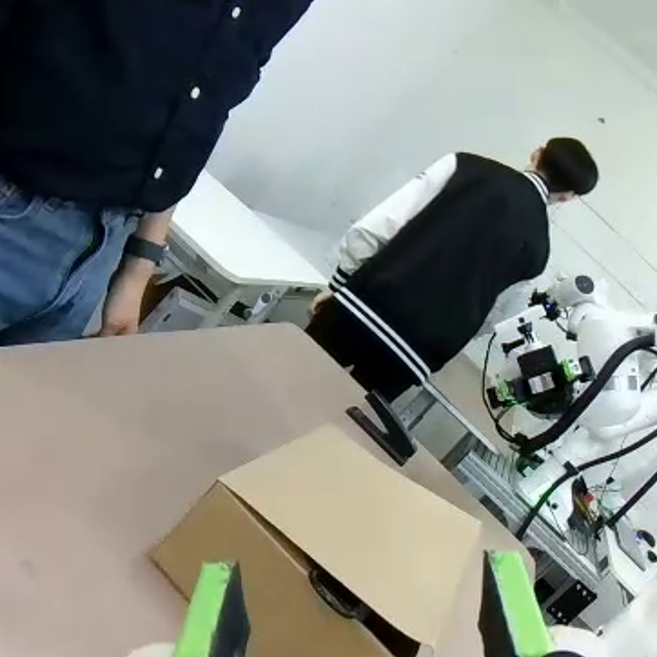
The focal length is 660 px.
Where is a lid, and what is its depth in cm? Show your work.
Location: (389, 538)
Edge pixels: (277, 450), (456, 589)
Size in pixels = sqrt((456 - 277)^2 + (589 - 450)^2) = 227 px
Physical size: about 18.9 cm
Depth = focal length * physical size / size in pixels = 660 * 18.9 / 227 = 55.0 cm
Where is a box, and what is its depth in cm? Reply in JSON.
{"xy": [323, 525], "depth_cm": 46.6}
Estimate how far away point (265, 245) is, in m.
1.487
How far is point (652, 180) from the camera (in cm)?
289.6
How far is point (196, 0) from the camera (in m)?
0.510
